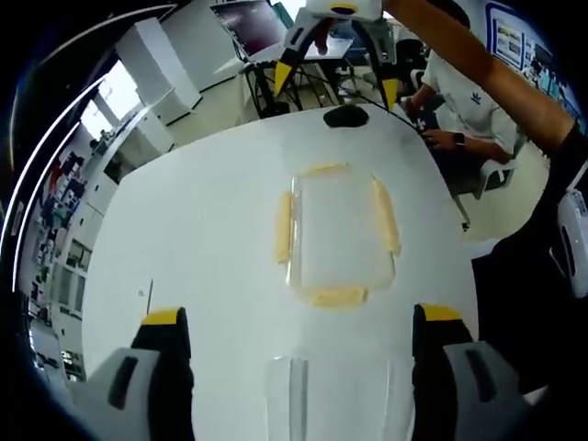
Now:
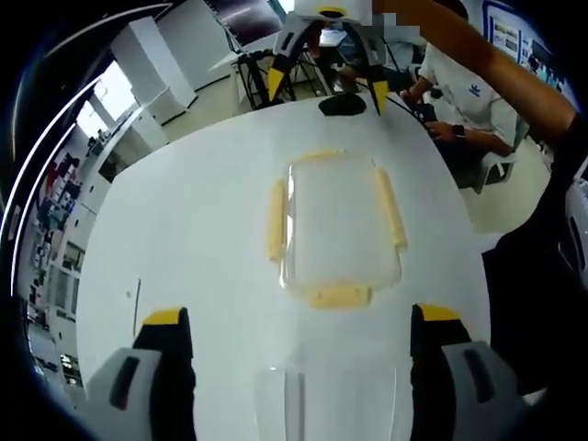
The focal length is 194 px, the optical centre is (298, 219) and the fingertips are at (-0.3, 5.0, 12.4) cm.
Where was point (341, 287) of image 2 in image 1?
[341, 289]
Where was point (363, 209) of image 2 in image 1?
[362, 219]
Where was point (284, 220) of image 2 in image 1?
[291, 229]
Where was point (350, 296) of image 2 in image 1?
[348, 296]
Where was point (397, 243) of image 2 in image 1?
[392, 251]
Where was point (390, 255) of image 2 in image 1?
[386, 261]
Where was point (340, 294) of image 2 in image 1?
[339, 295]
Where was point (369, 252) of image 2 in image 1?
[367, 257]
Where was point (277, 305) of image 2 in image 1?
[282, 305]
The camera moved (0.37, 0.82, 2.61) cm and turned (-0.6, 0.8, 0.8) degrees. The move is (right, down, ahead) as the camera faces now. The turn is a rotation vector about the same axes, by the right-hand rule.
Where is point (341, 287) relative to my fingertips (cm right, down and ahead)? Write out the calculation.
Same point in image 1: (341, 289)
Lens distortion: small
Corrected for the turn = (341, 289) rotated by (0.6, -0.8, -0.8) degrees = (339, 286)
Disparity in x = 339 - 341 = -2 px, too small to triangulate
Depth ≈ 19.5 cm
Right of the camera ≈ 4.6 cm
Down from the camera ≈ 7.3 cm
Offset = (right, down, depth) - fingertips = (4.6, 7.3, 19.5) - (-0.3, 5.0, 12.4) = (4.9, 2.3, 7.1) cm
Between the fingers? no
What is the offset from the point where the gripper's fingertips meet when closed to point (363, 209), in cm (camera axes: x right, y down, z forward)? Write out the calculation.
Same point in image 1: (362, 219)
Lens distortion: small
Corrected for the turn = (362, 219) rotated by (0.6, -0.8, -0.8) degrees = (359, 216)
Disparity in y = 216 - 209 = 7 px, too small to triangulate
Depth ≈ 23.7 cm
Right of the camera ≈ 8.2 cm
Down from the camera ≈ -1.2 cm
Offset = (right, down, depth) - fingertips = (8.2, -1.2, 23.7) - (-0.3, 5.0, 12.4) = (8.5, -6.2, 11.3) cm
Between the fingers? no
